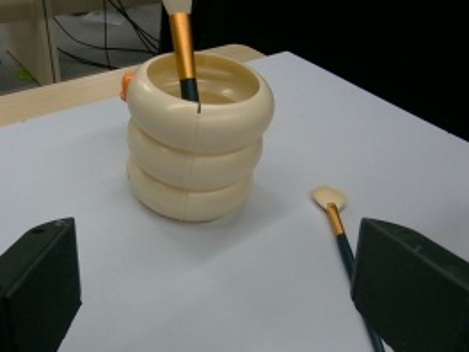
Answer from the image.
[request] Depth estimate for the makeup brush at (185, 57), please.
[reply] 271 mm
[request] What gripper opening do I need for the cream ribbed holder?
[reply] 93 mm
